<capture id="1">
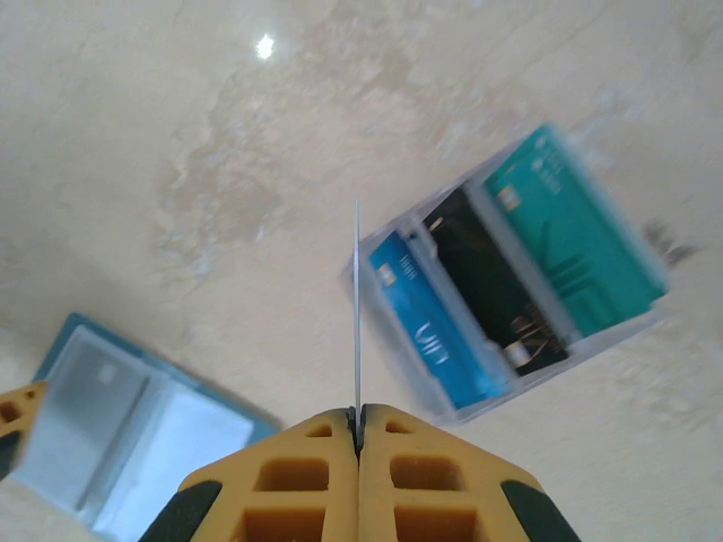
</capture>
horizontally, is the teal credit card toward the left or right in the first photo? right
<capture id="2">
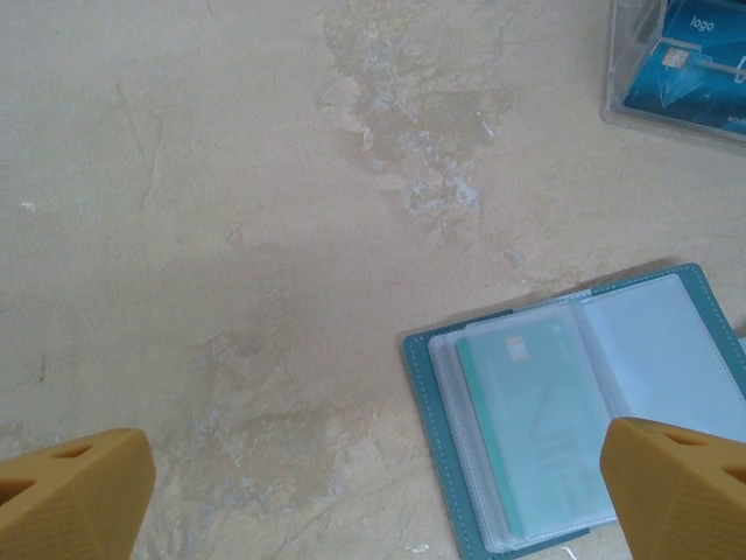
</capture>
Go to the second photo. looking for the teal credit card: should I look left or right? right
